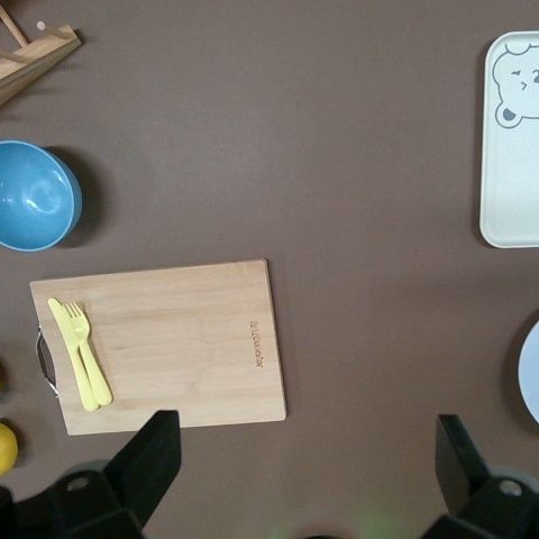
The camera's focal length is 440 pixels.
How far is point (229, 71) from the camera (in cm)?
54.7
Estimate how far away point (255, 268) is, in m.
0.587
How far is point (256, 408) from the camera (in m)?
0.632
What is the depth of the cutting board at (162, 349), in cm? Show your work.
Actual size ≈ 32.5 cm
Endpoints: (52, 360), (275, 339)
Size in the image = sqrt((275 - 52)^2 + (360 - 339)^2) = 224 px
Distance from the camera = focal length * actual size / size in the image = 440 * 32.5 / 224 = 63.8 cm
